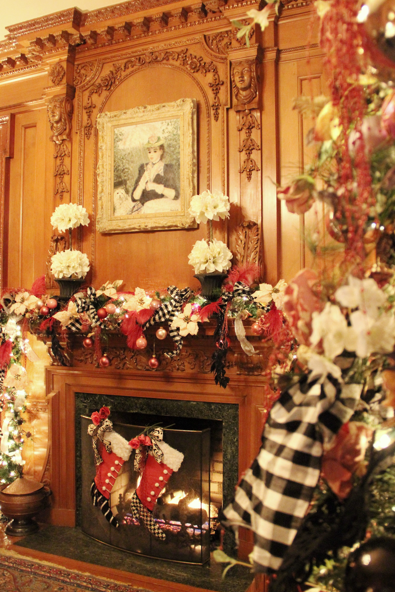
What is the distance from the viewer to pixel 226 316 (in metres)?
2.88

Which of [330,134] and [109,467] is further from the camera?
[109,467]

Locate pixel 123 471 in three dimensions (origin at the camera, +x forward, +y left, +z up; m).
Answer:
(3.30, 0.50, -1.19)

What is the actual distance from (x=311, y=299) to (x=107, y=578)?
9.29 ft

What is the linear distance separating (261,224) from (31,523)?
8.95 feet

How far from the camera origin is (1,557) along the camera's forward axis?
10.4 ft

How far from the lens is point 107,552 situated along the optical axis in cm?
326

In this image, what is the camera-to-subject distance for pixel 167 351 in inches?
128

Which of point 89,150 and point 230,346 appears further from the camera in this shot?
point 89,150

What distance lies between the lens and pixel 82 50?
149 inches

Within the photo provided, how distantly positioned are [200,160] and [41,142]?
1.51 meters

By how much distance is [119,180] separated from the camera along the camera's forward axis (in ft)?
11.7

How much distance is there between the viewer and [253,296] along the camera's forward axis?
2878 millimetres

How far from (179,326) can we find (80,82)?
2.20 m

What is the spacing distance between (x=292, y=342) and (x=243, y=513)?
906 mm

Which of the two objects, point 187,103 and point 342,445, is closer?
point 342,445

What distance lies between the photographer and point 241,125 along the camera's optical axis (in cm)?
326

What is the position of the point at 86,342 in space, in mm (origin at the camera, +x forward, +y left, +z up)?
(3264, 745, -313)

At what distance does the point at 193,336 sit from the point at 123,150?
58.4 inches

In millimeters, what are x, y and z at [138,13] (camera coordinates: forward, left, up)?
(3498, 427, 2042)

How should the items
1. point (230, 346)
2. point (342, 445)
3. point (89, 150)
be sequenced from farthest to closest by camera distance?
point (89, 150) → point (230, 346) → point (342, 445)

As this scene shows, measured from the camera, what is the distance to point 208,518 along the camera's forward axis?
3081 millimetres

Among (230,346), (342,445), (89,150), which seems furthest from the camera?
(89,150)
